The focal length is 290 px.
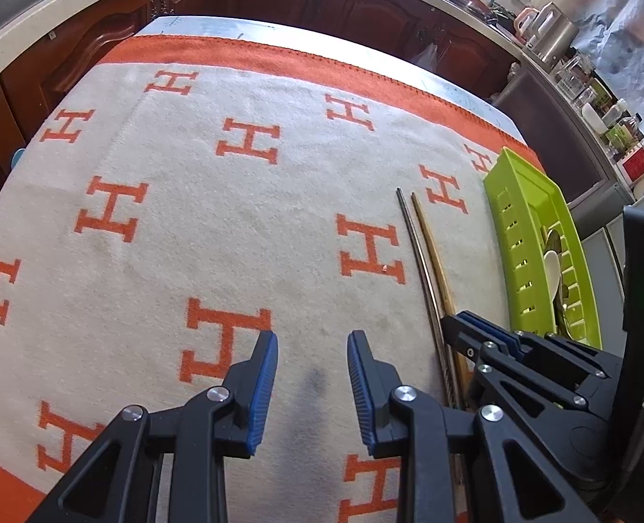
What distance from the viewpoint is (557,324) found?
21.7 centimetres

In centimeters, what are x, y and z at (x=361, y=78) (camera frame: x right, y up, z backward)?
(4.9, 21.7, -29.7)

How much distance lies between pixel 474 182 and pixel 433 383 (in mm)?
214

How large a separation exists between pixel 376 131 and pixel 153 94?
21.1 centimetres

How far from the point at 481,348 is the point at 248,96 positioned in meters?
0.262

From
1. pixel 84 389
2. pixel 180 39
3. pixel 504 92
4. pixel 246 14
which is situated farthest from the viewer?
pixel 504 92

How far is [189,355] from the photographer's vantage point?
13.2 cm

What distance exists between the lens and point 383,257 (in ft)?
0.633

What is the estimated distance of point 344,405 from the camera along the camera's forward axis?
0.145 meters

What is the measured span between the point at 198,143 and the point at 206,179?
0.121 feet

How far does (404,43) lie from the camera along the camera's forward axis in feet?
2.521

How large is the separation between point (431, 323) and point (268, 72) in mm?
275

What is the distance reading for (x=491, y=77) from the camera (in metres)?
0.823

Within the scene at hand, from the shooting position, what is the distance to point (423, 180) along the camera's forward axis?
242 mm

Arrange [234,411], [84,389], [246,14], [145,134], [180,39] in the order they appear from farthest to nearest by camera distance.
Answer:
1. [246,14]
2. [180,39]
3. [145,134]
4. [84,389]
5. [234,411]

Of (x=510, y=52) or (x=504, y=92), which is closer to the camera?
(x=510, y=52)

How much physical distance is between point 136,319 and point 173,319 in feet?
0.071

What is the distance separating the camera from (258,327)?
15.0 centimetres

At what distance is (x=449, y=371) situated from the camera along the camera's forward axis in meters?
0.170

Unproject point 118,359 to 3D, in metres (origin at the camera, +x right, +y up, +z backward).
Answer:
(-0.105, -0.051, -0.118)

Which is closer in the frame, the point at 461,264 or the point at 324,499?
the point at 324,499

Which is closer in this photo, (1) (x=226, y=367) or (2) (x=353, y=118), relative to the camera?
(1) (x=226, y=367)

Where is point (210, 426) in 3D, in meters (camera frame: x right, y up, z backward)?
(-0.029, -0.044, -0.064)
